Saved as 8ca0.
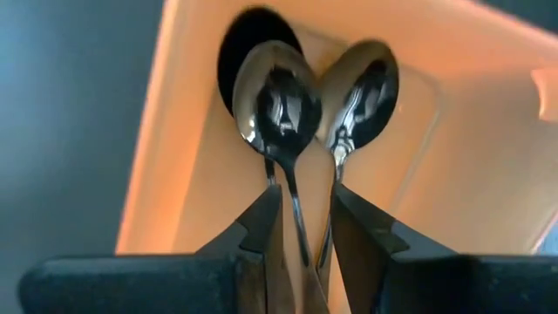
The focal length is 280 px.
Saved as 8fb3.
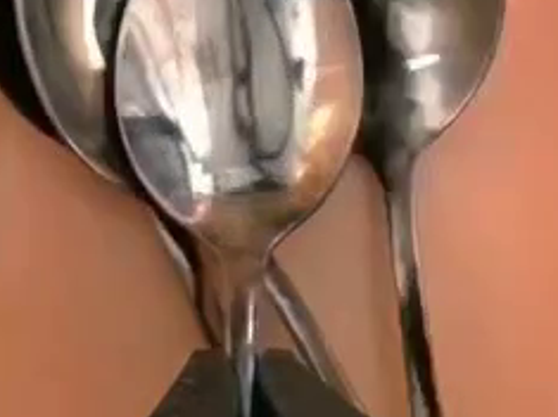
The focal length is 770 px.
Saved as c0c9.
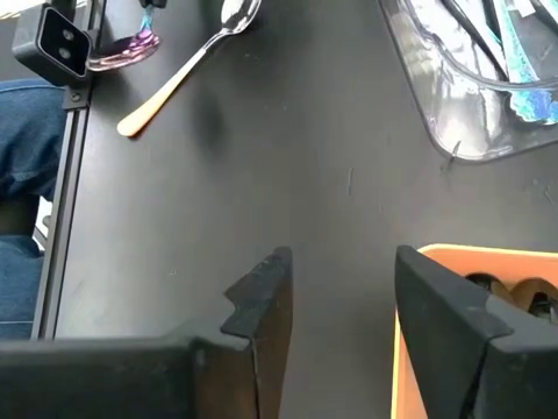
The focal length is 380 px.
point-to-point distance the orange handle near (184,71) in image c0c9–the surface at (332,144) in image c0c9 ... 0.15m
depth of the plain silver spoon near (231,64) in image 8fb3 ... 0.11m
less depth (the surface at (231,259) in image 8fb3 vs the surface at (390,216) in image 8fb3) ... the surface at (231,259) in image 8fb3
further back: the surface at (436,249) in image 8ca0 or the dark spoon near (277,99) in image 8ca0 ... the dark spoon near (277,99) in image 8ca0
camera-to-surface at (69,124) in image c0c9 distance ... 0.34m
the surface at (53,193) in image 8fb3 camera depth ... 0.13m
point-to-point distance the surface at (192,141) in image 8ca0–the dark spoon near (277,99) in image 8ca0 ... 0.06m
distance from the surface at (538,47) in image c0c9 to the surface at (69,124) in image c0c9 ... 0.37m
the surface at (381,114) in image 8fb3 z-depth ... 0.13m
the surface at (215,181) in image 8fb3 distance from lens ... 0.11m
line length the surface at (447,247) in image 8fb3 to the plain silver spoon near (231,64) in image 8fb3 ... 0.06m
